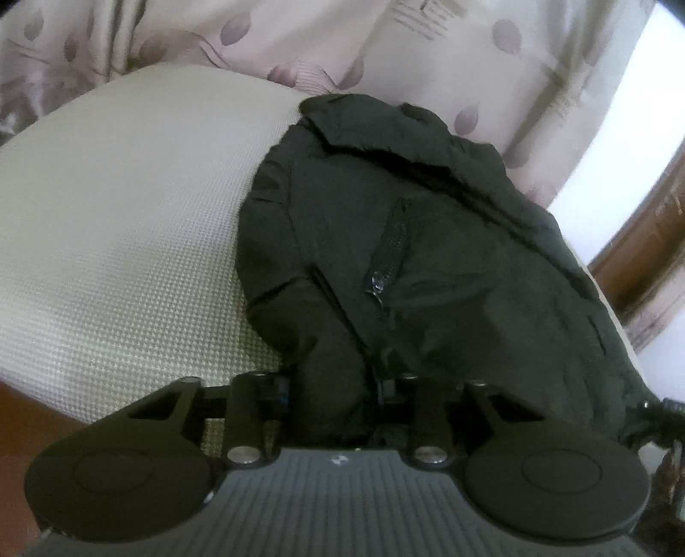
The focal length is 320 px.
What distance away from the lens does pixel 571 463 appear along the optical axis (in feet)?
0.15

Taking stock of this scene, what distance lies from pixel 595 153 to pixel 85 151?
110.4 centimetres

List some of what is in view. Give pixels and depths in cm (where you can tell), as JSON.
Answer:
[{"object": "cream mattress", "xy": [119, 223], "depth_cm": 15.9}, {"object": "dark jacket", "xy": [428, 265]}, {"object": "pale curtain", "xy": [342, 46], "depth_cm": 49.0}]

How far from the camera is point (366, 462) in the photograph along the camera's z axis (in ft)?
0.20

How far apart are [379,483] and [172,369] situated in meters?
0.11

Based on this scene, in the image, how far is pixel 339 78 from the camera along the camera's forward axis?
541 mm

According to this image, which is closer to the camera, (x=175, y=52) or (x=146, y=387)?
(x=146, y=387)

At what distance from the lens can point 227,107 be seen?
1.116 ft

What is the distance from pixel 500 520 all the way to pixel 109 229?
0.21 metres

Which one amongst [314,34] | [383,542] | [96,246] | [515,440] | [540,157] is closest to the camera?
[383,542]

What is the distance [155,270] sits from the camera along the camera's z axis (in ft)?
0.50

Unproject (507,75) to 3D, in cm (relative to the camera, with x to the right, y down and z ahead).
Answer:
(37.1, -46.0, 51.9)

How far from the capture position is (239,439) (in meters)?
0.07

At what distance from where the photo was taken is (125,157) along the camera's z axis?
19.8 cm

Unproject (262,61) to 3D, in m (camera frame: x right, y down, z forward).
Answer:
(-0.149, -0.439, 0.508)

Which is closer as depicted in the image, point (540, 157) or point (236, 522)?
point (236, 522)

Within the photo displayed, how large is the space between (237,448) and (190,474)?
1.3 cm

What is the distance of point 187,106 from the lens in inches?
11.98
